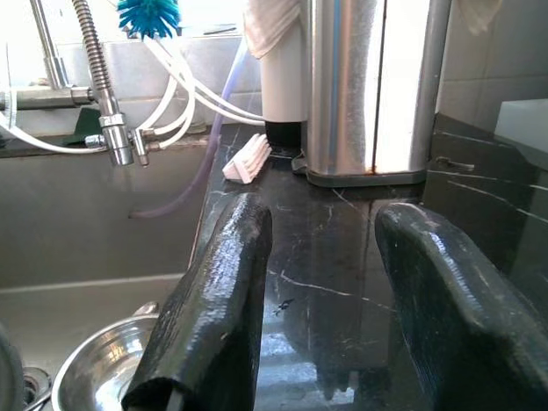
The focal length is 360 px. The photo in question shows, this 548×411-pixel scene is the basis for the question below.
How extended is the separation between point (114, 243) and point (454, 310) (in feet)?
1.74

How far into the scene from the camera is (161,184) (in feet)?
1.58

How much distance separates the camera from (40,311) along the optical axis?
0.51 m

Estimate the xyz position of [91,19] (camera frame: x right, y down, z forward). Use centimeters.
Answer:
(-16.7, -17.1, 32.1)

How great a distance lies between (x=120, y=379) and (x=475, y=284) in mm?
447

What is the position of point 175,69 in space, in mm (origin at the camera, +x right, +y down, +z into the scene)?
(-120, -165, 426)

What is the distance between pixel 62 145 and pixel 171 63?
0.18 m

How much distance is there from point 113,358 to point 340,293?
344 mm

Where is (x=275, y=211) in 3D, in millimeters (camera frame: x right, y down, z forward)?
(1, 4, 278)

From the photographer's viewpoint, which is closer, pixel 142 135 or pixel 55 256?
pixel 142 135

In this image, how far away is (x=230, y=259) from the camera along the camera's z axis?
6.6 cm

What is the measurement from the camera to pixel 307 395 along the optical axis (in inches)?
5.23

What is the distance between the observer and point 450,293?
6.2cm

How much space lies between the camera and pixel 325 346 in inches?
6.20

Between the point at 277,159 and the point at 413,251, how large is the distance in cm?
30.8

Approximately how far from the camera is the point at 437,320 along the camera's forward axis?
0.214ft

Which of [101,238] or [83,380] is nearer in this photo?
[83,380]

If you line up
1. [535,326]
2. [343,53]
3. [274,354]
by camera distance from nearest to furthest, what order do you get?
[535,326], [274,354], [343,53]

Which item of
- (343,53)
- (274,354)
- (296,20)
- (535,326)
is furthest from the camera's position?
(296,20)

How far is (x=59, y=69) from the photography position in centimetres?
43.7

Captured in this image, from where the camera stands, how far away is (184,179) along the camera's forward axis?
481 mm

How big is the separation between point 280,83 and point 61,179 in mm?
320

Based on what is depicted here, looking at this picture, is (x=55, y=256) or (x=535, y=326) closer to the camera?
(x=535, y=326)
